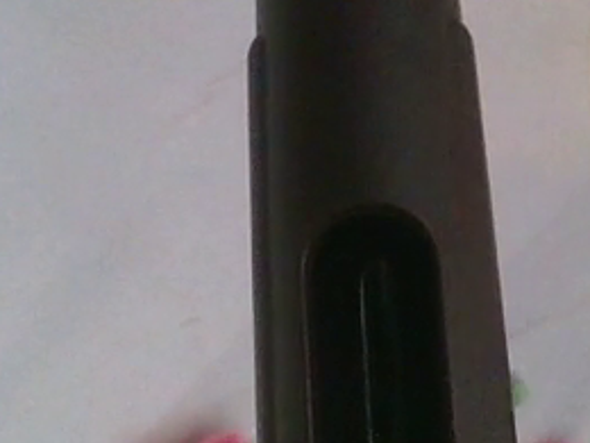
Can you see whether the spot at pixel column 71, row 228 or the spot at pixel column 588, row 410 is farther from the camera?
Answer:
Probably the spot at pixel column 588, row 410.
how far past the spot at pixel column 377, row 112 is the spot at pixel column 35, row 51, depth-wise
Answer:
288 mm, approximately.
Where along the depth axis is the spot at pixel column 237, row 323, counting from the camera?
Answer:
The depth is 454 mm.
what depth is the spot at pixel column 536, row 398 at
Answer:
Estimated at 628 mm.
